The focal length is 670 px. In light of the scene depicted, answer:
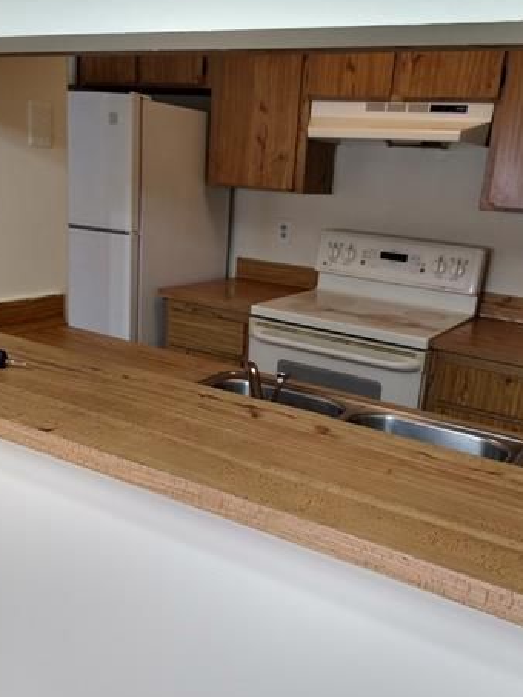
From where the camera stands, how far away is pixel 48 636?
131cm

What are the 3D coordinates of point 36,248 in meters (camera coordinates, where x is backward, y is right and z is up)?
(-1.96, -0.65, 0.29)

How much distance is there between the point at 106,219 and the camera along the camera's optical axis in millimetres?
3096

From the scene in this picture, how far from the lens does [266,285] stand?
357 centimetres

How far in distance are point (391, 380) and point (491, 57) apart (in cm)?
128

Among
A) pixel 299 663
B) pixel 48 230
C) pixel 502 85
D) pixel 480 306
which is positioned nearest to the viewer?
pixel 299 663

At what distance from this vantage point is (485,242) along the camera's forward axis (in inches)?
120

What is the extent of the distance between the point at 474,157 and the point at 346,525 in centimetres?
261

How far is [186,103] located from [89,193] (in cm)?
82

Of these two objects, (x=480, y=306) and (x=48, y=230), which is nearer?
(x=48, y=230)

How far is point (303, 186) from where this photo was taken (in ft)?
10.3

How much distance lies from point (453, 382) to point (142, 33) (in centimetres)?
179

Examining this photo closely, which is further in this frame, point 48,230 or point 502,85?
point 502,85

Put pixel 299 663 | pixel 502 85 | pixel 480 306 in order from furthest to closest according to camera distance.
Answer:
pixel 480 306
pixel 502 85
pixel 299 663

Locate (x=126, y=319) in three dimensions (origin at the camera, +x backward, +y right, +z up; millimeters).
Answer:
(-3138, -629, 136)

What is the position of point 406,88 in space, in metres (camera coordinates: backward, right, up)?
(-2.70, 0.59, 1.05)

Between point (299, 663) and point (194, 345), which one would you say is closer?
point (299, 663)

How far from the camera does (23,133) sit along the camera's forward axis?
6.08ft

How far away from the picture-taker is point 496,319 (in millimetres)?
3024

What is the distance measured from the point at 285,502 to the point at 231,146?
8.84 ft

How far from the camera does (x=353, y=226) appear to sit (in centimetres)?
337

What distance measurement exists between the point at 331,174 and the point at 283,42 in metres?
2.38

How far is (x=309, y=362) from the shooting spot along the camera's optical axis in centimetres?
275
